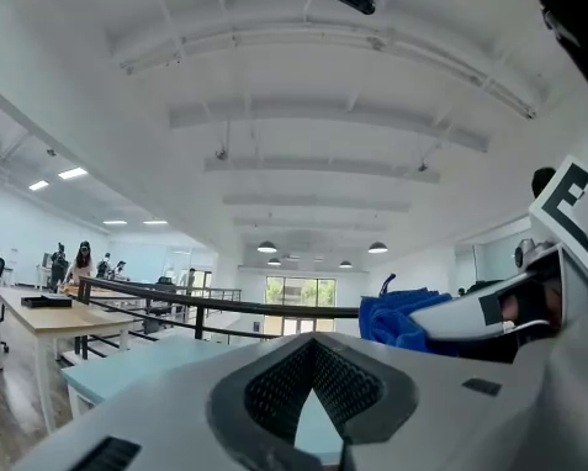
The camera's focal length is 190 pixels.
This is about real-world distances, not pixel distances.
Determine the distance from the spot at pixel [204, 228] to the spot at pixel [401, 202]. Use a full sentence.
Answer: The spot at pixel [204, 228] and the spot at pixel [401, 202] are 5.51 m apart.
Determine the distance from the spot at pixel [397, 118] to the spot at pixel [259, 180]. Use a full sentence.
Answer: The spot at pixel [397, 118] and the spot at pixel [259, 180] are 3.17 m apart.
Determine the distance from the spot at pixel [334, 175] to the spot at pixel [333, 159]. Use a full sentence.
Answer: The spot at pixel [334, 175] and the spot at pixel [333, 159] are 0.44 m apart.
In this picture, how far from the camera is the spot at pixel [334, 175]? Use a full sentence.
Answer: The spot at pixel [334, 175] is at a depth of 4.26 m.
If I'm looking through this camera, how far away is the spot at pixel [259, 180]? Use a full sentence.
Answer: The range from the camera to the spot at pixel [259, 180] is 4.44 m.
